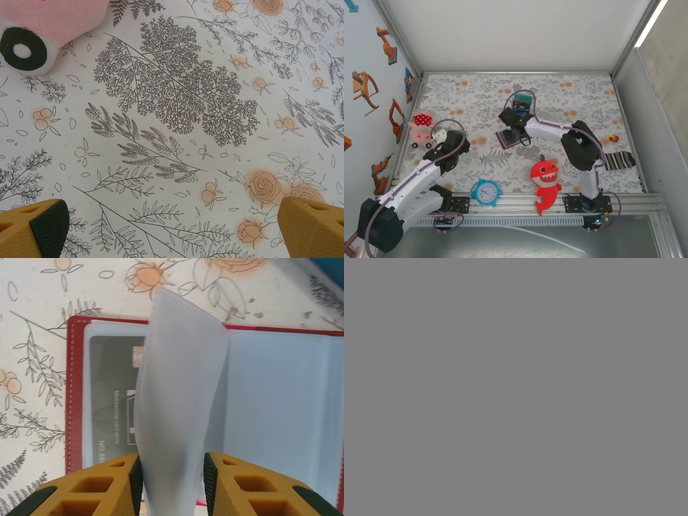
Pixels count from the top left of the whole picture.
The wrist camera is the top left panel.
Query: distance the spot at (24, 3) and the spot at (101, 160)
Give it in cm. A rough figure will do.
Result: About 11cm apart.
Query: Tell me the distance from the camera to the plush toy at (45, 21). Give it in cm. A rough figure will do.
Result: That's 14cm.
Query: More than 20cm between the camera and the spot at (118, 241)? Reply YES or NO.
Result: NO
